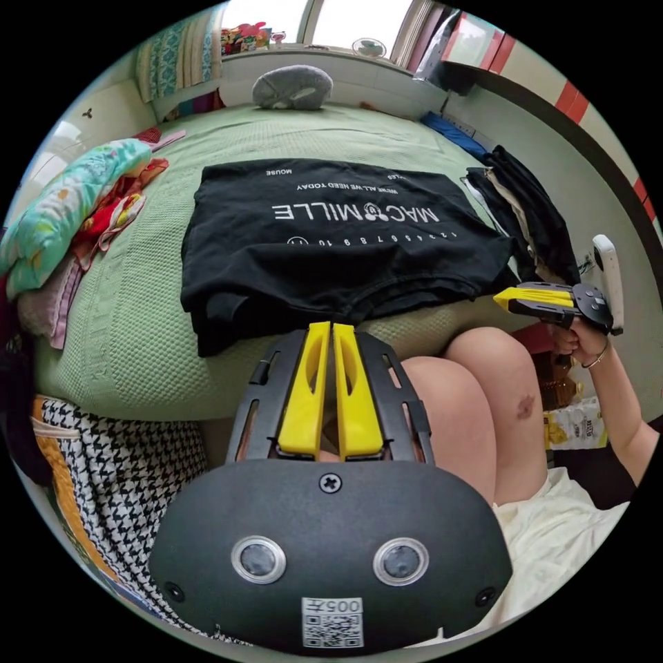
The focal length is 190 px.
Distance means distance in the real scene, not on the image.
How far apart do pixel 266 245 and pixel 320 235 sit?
0.074 meters

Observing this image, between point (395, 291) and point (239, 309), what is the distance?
0.186 meters

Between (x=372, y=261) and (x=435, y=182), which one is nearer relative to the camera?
(x=372, y=261)

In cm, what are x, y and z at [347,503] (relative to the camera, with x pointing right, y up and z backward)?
(0.4, -4.6, -4.2)

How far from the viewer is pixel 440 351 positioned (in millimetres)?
288

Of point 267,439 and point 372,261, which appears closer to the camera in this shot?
point 267,439

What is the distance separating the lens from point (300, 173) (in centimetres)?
27.6

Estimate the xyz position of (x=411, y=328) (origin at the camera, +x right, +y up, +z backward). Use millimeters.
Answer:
(106, 11, -252)

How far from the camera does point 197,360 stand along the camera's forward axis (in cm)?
18.9

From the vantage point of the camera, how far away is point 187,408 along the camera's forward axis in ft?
0.648

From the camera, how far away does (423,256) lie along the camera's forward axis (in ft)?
0.846

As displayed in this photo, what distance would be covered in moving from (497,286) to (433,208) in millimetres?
203

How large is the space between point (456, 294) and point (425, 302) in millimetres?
66

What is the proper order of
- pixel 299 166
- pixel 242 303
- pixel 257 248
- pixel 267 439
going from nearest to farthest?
pixel 267 439, pixel 242 303, pixel 257 248, pixel 299 166

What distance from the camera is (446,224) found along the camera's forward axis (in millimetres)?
306

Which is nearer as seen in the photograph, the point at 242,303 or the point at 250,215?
the point at 242,303

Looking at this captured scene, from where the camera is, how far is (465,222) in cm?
31.2

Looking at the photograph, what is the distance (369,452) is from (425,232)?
0.347m

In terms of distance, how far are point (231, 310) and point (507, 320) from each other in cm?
49.7

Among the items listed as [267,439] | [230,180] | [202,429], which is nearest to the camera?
[267,439]

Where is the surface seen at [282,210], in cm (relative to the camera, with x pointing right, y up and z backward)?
(-7.4, 18.2, -23.9)

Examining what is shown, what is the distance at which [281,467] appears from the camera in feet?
0.162

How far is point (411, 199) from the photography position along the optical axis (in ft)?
1.047
